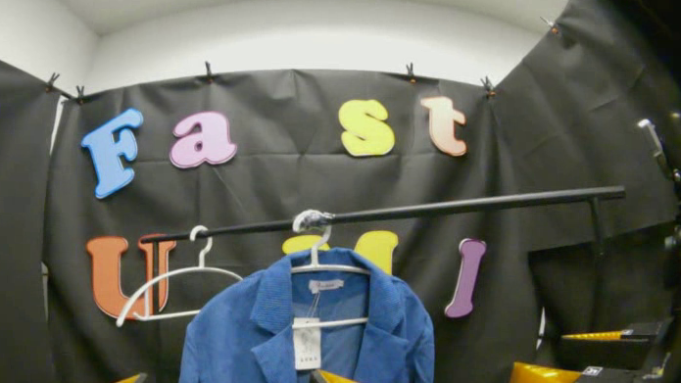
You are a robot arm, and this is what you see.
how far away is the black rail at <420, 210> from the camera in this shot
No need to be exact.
About 40 cm
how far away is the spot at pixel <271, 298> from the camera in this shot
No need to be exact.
About 39 cm
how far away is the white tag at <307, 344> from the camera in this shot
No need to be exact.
About 40 cm
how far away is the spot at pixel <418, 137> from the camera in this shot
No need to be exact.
About 104 cm
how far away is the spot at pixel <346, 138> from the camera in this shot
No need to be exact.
About 98 cm
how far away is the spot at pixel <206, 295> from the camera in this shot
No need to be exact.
About 75 cm
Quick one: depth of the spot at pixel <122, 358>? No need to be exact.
About 63 cm
